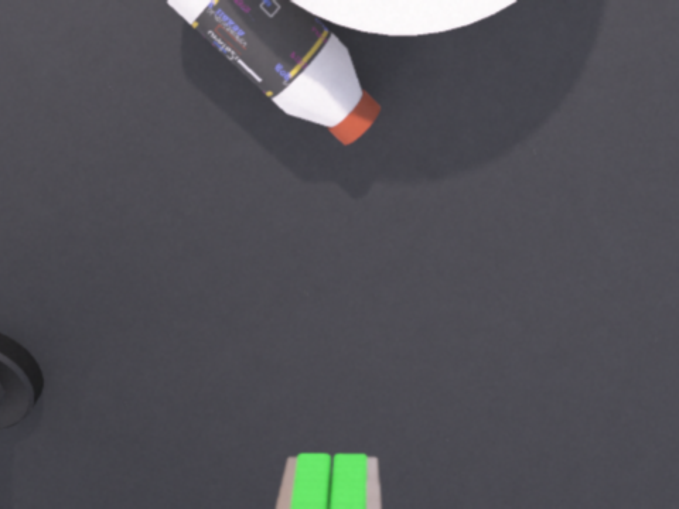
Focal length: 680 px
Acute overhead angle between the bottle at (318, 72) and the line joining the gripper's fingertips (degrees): 46
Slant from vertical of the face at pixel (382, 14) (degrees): 13
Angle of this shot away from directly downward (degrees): 32
